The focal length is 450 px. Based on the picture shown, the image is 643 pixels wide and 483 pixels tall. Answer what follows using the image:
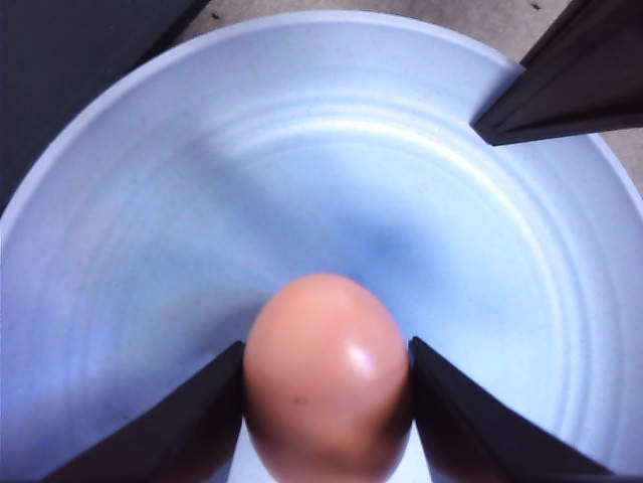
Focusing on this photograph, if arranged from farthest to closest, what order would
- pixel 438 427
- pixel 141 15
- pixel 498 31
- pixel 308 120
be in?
1. pixel 498 31
2. pixel 141 15
3. pixel 308 120
4. pixel 438 427

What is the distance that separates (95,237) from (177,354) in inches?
1.72

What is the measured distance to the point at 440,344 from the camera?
16.0cm

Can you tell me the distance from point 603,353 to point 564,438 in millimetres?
31

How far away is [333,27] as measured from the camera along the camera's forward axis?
132mm

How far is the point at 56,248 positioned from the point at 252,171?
63 millimetres

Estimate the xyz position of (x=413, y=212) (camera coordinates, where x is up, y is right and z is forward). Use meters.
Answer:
(0.010, 0.029, 0.165)

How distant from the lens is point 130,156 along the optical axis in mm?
132

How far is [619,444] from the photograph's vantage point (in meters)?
0.15

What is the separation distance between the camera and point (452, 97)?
0.15 metres

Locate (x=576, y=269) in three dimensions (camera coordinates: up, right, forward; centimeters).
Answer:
(-1.0, 8.4, 15.9)

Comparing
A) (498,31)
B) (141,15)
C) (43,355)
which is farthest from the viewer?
(498,31)

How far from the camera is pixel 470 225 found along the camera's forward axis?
0.17 metres

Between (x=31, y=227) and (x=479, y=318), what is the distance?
14.0cm

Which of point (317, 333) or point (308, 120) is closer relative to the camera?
point (317, 333)

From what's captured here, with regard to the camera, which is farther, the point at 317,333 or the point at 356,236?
the point at 356,236

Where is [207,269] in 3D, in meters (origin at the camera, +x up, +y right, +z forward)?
(-0.009, -0.043, 0.154)

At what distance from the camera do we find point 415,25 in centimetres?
13.4

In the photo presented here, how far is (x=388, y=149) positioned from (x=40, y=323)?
119 millimetres

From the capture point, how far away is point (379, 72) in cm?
14.9

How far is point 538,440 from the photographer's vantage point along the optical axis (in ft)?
0.25

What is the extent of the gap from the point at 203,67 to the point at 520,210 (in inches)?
4.55
